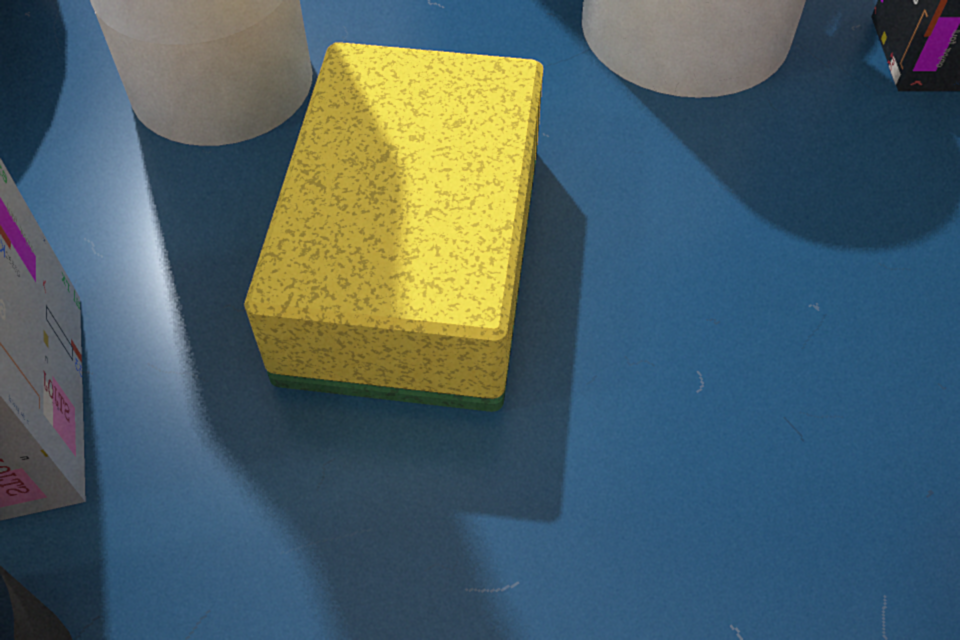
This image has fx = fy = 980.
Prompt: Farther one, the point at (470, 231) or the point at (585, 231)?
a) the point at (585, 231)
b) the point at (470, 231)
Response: a

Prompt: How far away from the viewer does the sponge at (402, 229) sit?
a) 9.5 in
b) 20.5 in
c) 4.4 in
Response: a

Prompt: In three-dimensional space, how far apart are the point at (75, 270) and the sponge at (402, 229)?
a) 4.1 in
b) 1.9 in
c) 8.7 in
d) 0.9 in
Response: a

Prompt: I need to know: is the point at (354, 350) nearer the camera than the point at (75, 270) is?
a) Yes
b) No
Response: a

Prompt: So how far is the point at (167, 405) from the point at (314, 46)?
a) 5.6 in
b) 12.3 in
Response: a

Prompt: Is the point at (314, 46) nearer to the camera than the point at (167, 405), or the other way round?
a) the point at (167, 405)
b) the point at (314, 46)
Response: a

